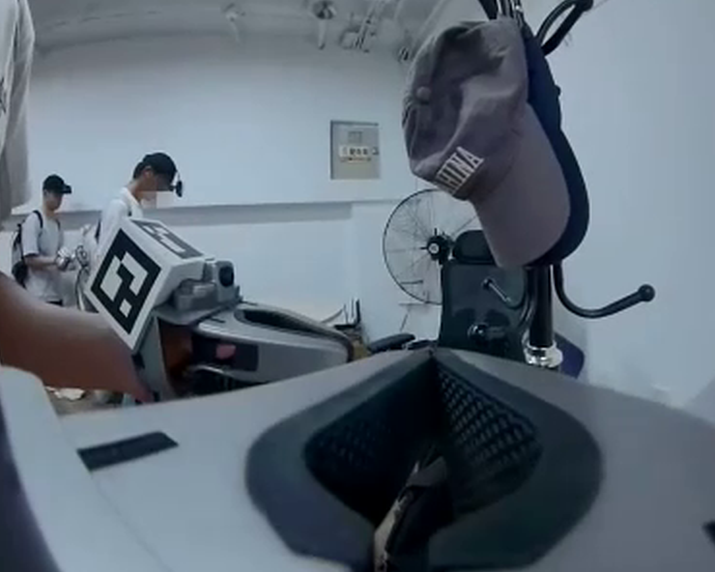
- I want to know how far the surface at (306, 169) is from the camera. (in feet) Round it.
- I'd say 8 ft.
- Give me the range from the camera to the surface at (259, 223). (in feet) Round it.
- 9 ft or so.
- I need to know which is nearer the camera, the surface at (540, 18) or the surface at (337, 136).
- Pretty sure it's the surface at (540, 18).
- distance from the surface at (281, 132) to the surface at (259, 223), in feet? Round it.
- Roughly 3 ft.
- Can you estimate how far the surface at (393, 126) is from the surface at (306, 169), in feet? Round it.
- 3 ft
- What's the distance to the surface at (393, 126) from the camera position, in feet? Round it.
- About 9 ft.
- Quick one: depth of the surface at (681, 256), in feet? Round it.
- The depth is 2 ft.
